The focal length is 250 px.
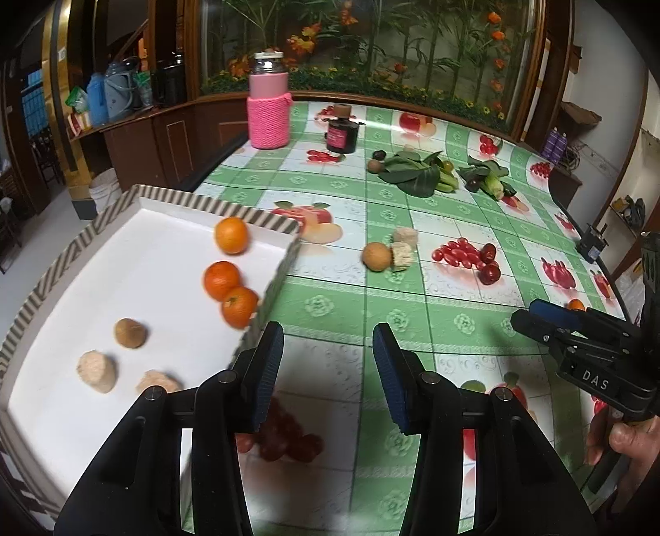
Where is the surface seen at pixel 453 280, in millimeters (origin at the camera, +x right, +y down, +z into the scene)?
(133, 11, 245)

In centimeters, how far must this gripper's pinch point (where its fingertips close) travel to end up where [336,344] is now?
6.2

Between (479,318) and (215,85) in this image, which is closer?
(479,318)

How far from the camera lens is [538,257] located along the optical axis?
0.958 ft

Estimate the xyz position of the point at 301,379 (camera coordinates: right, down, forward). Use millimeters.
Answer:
(-18, 77, 166)

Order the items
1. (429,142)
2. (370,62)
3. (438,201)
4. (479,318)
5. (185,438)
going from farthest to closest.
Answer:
(370,62)
(429,142)
(438,201)
(479,318)
(185,438)

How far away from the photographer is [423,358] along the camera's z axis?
184 millimetres

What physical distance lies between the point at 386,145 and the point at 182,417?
562mm

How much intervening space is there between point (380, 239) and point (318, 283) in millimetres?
94

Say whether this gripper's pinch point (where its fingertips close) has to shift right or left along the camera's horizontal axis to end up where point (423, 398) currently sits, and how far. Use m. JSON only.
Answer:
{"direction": "right", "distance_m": 0.031}

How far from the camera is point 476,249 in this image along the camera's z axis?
28.3 cm

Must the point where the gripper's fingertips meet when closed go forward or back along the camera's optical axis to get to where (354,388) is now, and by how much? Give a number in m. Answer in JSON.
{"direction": "forward", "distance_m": 0.034}

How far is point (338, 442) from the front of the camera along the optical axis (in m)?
0.137

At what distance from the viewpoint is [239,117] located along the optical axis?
3.567 ft

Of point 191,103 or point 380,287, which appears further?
point 191,103

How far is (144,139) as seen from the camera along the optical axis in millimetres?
967

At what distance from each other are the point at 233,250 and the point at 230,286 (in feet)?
0.161

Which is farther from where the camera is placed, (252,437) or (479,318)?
(479,318)

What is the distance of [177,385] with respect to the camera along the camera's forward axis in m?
0.141

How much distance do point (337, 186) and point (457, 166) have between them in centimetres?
31.7

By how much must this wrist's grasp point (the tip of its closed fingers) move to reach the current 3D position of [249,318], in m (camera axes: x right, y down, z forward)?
(-0.054, -0.001, 0.038)

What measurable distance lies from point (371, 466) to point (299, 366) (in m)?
0.088

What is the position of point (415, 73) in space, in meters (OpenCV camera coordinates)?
(0.453, -1.004, 0.955)

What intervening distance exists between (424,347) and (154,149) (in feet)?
4.864

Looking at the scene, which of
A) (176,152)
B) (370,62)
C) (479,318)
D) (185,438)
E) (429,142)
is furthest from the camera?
(176,152)

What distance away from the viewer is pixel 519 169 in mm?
492

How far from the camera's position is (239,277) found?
197 mm
